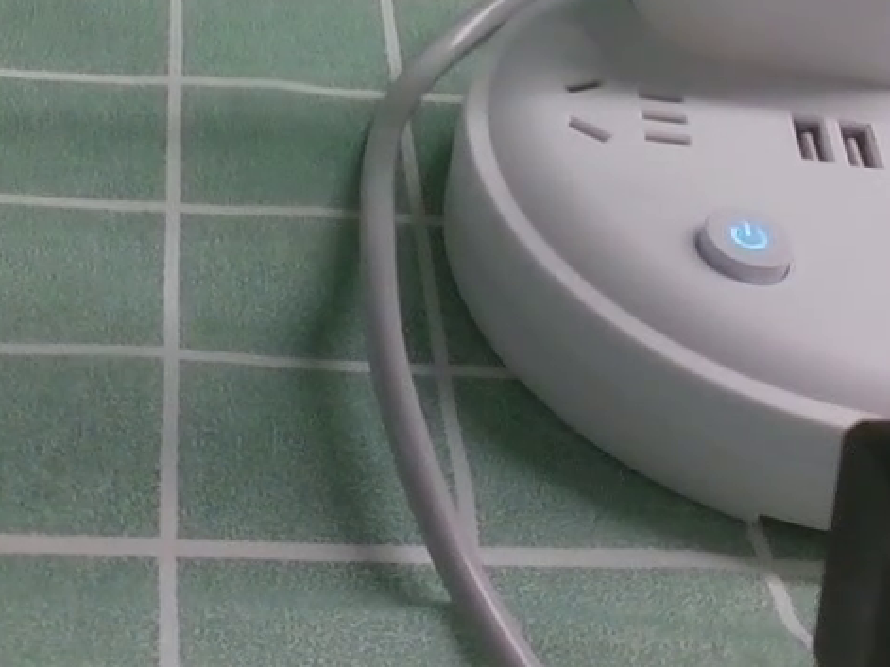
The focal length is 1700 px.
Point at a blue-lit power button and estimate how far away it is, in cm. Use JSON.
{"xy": [743, 246], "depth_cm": 28.6}
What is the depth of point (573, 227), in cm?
29.2
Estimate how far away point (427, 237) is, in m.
0.33
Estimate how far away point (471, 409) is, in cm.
29.8
